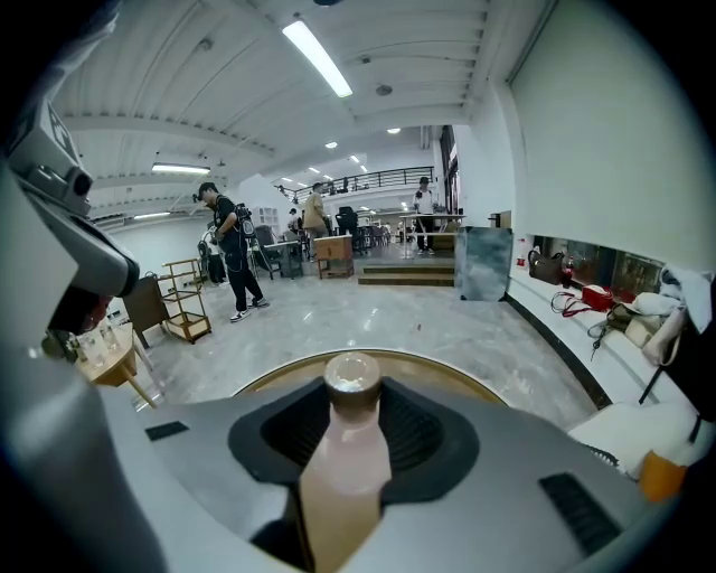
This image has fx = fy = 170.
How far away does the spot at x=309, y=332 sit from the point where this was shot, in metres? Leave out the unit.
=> 1.37
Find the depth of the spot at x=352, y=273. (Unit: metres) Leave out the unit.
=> 3.23
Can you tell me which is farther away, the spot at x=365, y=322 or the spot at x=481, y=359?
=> spot at x=365, y=322
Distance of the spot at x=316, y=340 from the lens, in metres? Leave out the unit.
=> 1.26
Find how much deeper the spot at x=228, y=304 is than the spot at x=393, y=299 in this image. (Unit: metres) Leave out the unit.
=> 0.29
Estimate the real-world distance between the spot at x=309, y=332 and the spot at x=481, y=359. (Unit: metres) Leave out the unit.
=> 1.27
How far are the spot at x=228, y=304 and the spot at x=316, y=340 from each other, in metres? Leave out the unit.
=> 1.89
